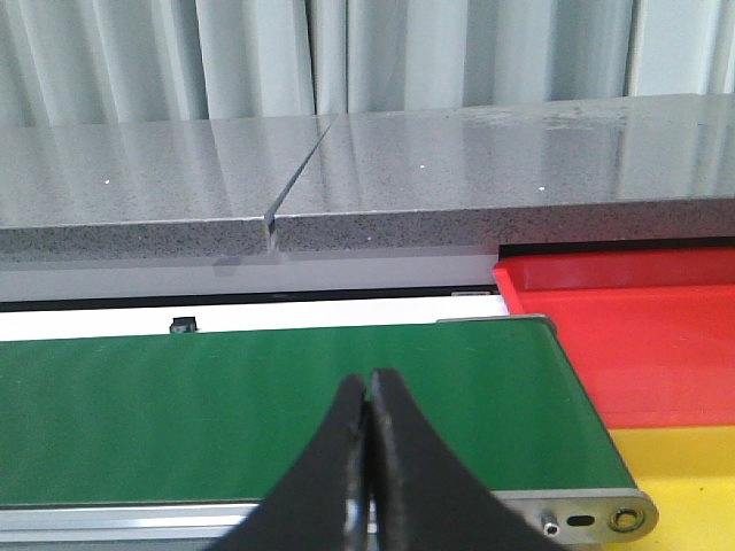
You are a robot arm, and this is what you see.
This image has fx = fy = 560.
**Question:** ok so the yellow tray at <685, 481> and the red tray at <642, 328>, which one is further away from the camera in this shot
**Answer:** red tray

**Question:** For pixel <427, 479> and pixel <536, 299>, whose distance to the camera is larger?
**Answer:** pixel <536, 299>

**Question:** Between the red tray at <642, 328> and pixel <90, 51>, what's the distance? In centimeters, please.
**Answer:** 112.5

**Question:** Give me the direct distance from pixel <430, 434> to the yellow tray at <685, 481>. In centimeters, please.
**Answer:** 31.6

**Question:** how far is pixel <536, 299> from pixel <427, 479> in real life
In centimeters, please.
**Answer:** 49.8

**Question:** What's the length of the vector from pixel <330, 64> to pixel <381, 94>? In centimeters, please.
**Answer:** 11.5

**Question:** Now determine: pixel <381, 94> or pixel <17, 510>, which is farther from the camera?
**Answer:** pixel <381, 94>

